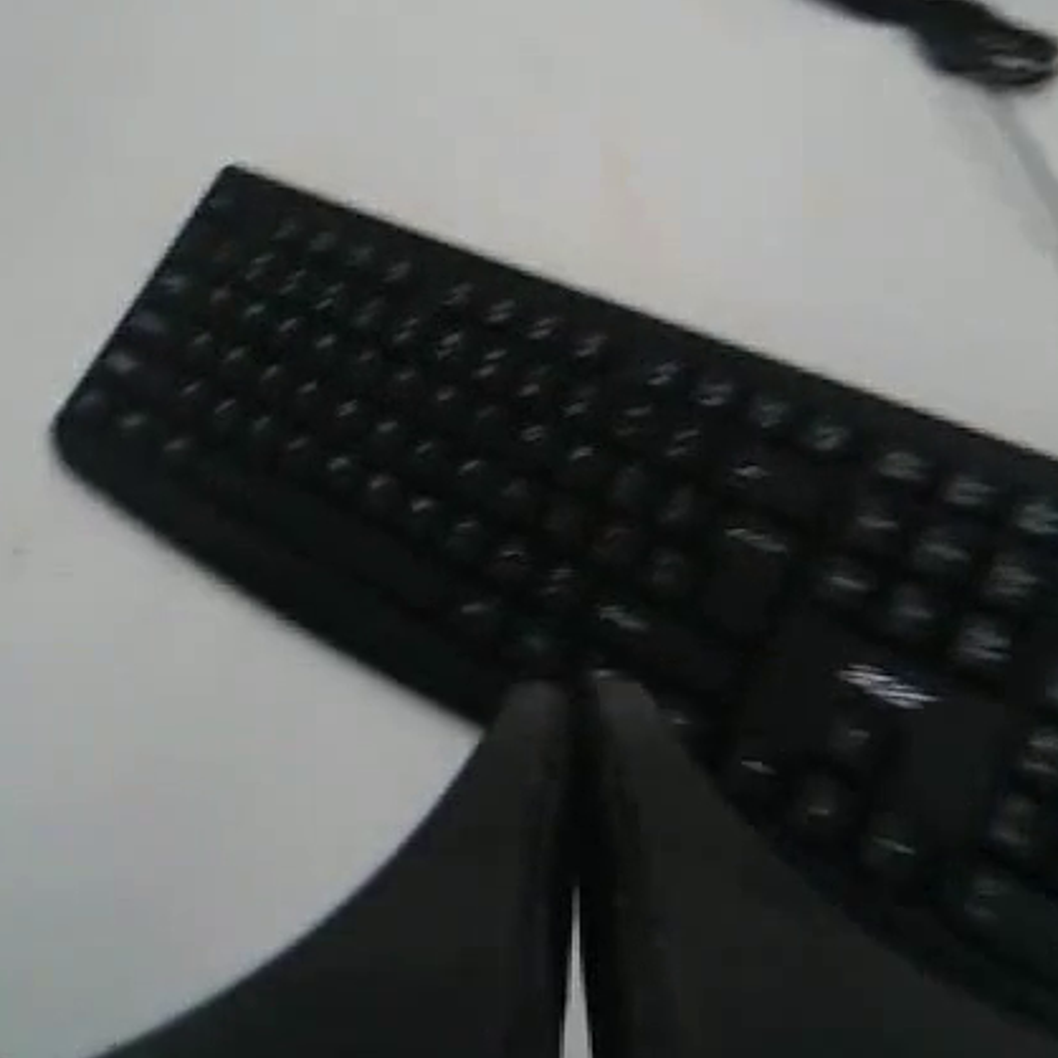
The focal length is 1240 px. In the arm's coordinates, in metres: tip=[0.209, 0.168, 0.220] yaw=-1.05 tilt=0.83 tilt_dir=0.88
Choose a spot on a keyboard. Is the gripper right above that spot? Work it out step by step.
Keyboard: pixel (1033, 707)
Spot straight below the gripper: (865, 965)
Gap right in the image ≈ 0.049 m
Gap up in the image ≈ 0.059 m
Image right, in the arm's axes = (cos(yaw), sin(yaw)) = (cos(-1.05), sin(-1.05)) = (0.498, -0.867)
Image up, in the arm's axes = (-sin(yaw), cos(yaw)) = (0.867, 0.498)
Move = gap right × image right + gap up × image up = 0.049 × (0.498, -0.867) + 0.059 × (0.867, 0.498) = (0.076, -0.013) m
New position = tip + move = (0.209, 0.168) + (0.076, -0.013) = (0.285, 0.155) m
Length of the move = √(0.076² + (-0.013)²) = 0.077 m
Lined up (within 0.02 m)? 0.077 ≥ 0.02, so no
